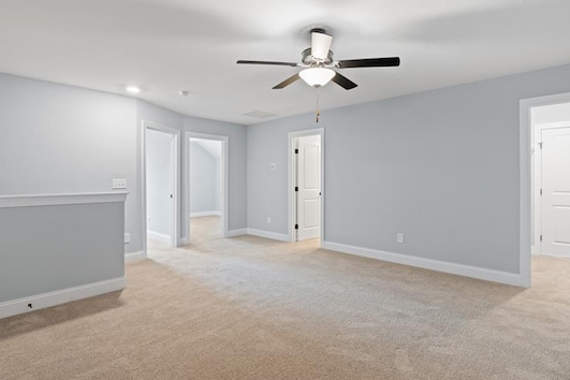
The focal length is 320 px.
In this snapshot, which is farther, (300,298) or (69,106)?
(69,106)

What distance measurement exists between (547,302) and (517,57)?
2.47m

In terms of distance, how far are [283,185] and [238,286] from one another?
116 inches

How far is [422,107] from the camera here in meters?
4.31

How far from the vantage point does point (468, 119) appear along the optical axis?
3881 mm

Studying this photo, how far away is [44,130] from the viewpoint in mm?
4165

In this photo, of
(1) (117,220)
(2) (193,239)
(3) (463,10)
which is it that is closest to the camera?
(3) (463,10)

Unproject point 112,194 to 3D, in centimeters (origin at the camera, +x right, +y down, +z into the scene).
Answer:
(-187, 5, 363)

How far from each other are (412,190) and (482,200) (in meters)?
0.91

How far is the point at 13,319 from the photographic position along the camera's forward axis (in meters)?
3.00

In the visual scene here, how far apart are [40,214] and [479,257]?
15.7 feet

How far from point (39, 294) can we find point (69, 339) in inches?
35.3

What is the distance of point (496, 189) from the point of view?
12.1 ft

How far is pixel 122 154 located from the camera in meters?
4.83

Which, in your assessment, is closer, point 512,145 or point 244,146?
point 512,145

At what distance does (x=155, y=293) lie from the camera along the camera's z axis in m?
3.59

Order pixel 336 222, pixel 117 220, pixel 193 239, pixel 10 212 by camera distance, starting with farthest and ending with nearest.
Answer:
pixel 193 239, pixel 336 222, pixel 117 220, pixel 10 212

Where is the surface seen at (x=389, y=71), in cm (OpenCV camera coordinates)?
(118, -133, 347)

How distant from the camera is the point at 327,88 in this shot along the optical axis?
166 inches

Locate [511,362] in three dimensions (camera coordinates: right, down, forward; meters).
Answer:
(1.53, 1.16, 2.11)

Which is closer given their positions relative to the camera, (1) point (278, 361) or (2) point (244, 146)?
(1) point (278, 361)

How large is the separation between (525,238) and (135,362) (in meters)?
3.98

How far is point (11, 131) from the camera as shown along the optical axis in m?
3.93
